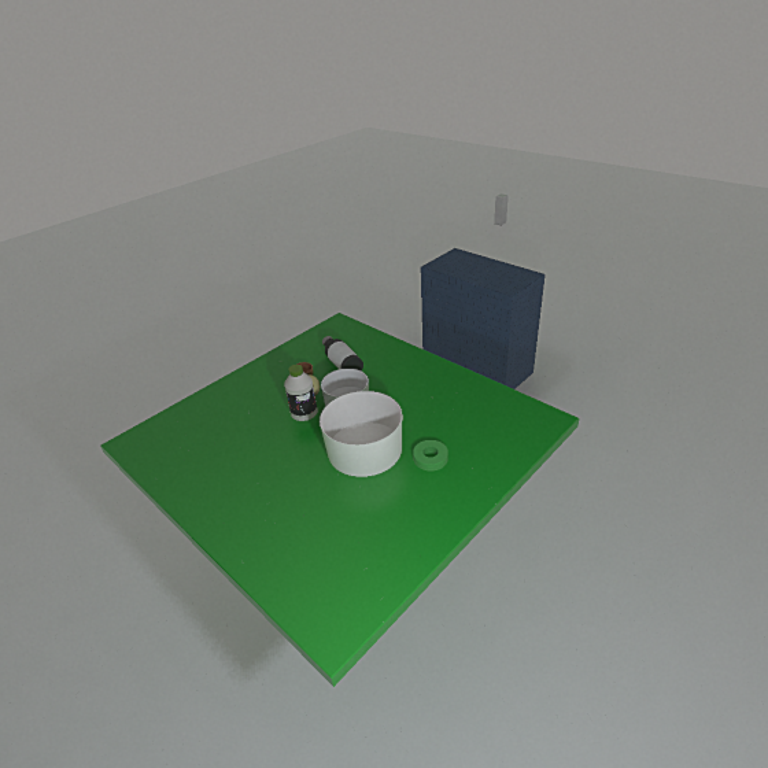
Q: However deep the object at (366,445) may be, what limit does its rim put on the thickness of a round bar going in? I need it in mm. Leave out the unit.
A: 166
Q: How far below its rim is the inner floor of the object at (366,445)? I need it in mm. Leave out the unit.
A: 84
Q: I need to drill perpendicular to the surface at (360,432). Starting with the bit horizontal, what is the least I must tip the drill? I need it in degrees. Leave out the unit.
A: 90
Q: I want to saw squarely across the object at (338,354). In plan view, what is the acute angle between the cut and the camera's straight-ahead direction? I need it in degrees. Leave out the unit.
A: 60
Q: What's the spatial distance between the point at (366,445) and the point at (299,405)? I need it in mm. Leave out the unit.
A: 250
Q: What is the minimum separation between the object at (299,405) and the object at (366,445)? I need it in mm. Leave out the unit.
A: 84
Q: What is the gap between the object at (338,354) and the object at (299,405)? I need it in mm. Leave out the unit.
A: 113
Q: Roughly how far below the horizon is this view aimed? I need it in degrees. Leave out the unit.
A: 37
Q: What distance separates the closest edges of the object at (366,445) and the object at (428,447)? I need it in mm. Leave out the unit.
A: 27
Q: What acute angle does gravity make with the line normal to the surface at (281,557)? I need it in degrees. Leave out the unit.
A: 0
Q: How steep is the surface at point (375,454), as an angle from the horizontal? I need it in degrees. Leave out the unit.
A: 87
